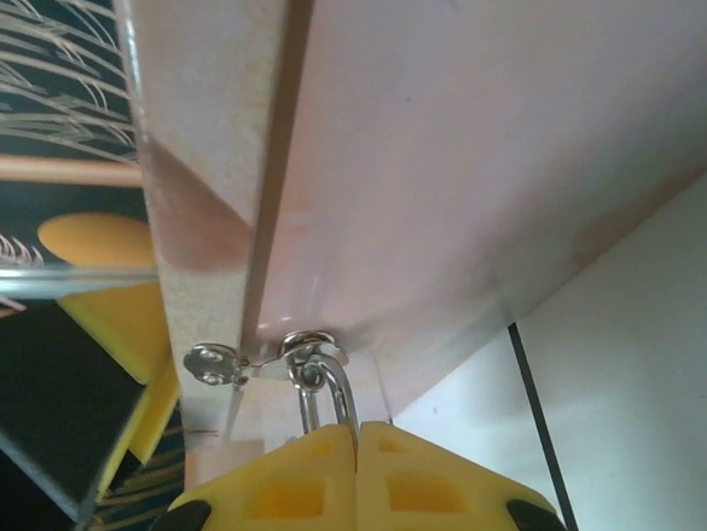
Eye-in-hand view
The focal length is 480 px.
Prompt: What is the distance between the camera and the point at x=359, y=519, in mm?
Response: Around 59 millimetres.

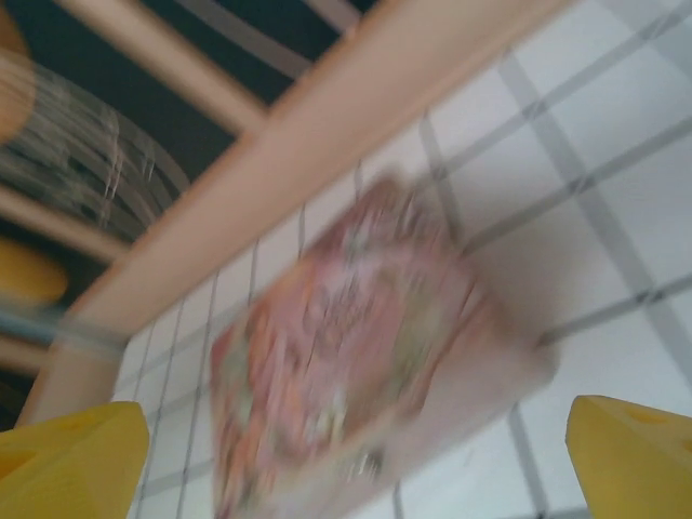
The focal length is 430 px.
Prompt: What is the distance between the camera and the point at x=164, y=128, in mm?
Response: Around 524 millimetres.

